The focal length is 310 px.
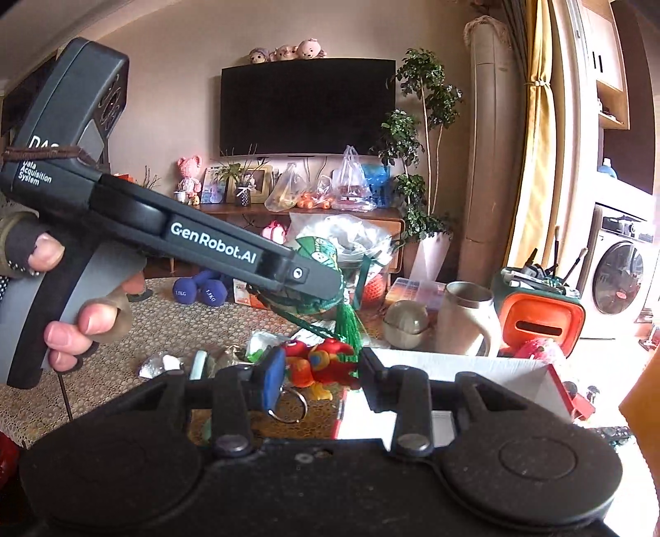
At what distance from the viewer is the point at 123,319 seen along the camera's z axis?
5.34 inches

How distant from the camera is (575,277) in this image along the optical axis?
51.53 inches

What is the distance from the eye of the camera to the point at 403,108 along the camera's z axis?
164.6 centimetres

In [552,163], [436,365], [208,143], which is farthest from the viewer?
[208,143]

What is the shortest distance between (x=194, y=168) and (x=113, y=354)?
6.316 ft

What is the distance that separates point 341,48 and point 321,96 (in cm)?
40.1

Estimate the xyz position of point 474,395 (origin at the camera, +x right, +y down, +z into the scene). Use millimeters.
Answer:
(43, 32, 75)

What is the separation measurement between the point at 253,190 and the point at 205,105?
79.9 centimetres

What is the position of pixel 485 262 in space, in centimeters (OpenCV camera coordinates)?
(93.6, -11.3, 161.2)

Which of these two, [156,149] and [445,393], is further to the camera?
[156,149]

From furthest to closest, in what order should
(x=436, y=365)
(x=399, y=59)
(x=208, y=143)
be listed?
(x=208, y=143), (x=399, y=59), (x=436, y=365)

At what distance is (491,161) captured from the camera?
1.41 meters

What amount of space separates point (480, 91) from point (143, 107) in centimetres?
252.7

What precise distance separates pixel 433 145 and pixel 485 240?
643mm

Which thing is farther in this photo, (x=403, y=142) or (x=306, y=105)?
(x=306, y=105)

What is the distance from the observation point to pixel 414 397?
78 mm

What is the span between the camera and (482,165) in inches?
58.02

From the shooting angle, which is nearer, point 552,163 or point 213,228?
point 213,228

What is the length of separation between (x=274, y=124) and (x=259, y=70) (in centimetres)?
42.4

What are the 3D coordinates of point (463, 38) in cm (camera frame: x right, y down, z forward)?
(90.6, -158.8, 137.5)

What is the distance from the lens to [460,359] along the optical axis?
34.6 centimetres

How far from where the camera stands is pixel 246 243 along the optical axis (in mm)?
106

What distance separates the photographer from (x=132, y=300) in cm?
68.7
